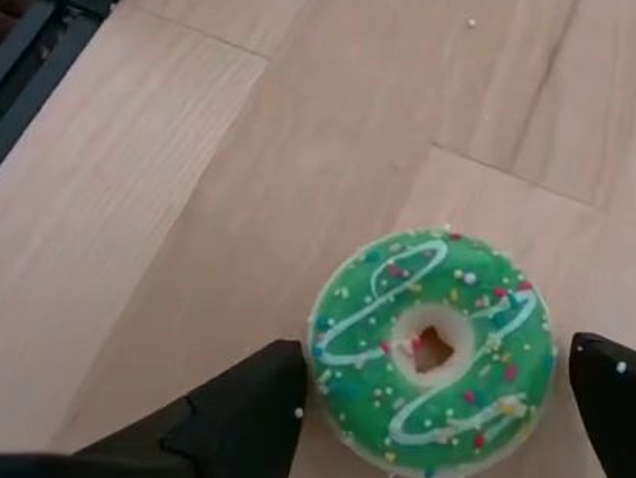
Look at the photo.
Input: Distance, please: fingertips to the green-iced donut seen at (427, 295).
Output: That's about 2 cm.
